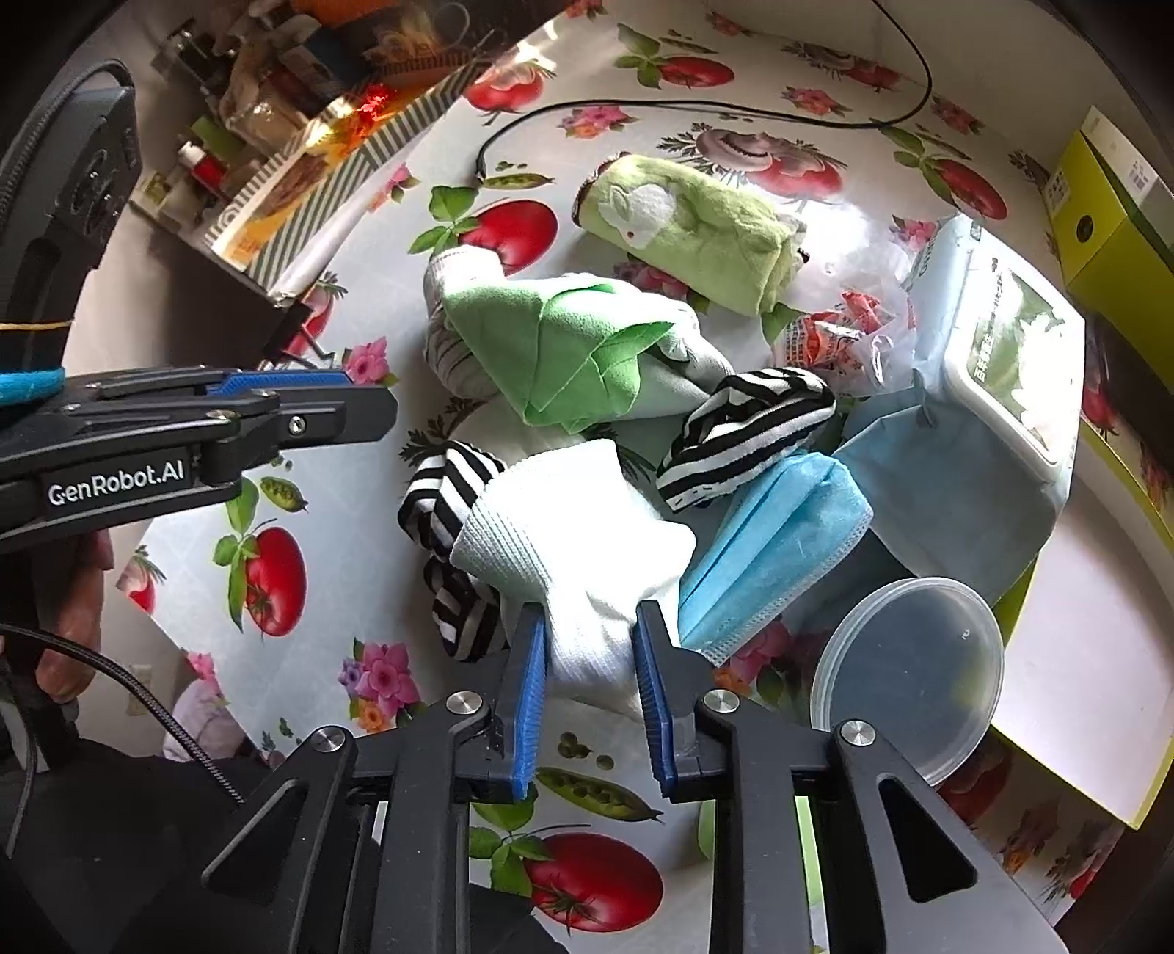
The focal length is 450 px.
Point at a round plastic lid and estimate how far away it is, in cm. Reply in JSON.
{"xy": [910, 676], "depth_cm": 10.2}
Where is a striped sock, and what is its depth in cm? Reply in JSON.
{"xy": [448, 492], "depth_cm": 15.3}
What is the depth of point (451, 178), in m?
0.263
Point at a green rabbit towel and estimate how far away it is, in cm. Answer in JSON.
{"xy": [690, 221], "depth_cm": 18.1}
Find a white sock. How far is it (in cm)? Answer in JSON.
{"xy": [580, 544], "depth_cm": 11.9}
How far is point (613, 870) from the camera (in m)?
0.156
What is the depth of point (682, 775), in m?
0.065
